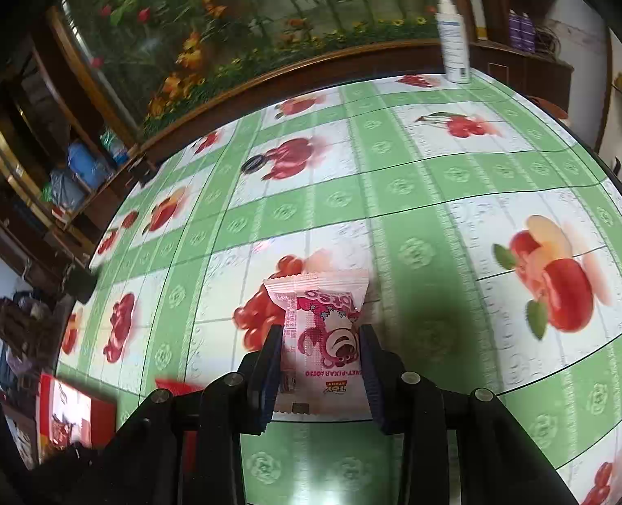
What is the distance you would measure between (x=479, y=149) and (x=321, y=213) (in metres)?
0.17

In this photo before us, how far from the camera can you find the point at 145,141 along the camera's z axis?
1.09m

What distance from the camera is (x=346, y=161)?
0.776 feet

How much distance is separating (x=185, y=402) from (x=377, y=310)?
0.362ft

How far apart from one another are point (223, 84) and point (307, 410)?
1275 mm

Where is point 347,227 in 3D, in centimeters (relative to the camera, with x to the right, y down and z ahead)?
(2.7, -1.9, 18.4)

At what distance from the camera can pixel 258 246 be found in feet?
0.67

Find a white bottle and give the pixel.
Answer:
[454,39]

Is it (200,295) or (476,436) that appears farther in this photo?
(200,295)

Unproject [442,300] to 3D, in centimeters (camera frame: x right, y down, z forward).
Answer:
(7.5, 2.6, 12.8)

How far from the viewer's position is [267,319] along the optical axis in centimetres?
15.9

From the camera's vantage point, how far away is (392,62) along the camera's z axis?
2.616ft

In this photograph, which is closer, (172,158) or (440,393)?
(440,393)

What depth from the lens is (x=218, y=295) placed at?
0.617 feet

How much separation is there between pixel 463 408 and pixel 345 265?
0.12 metres

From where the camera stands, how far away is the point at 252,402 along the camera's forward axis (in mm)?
66

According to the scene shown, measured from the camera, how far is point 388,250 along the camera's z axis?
0.16 metres

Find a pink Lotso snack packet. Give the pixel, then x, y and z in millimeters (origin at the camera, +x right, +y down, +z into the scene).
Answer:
[321, 341], at (4, 38, 102)

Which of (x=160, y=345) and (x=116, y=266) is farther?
(x=116, y=266)
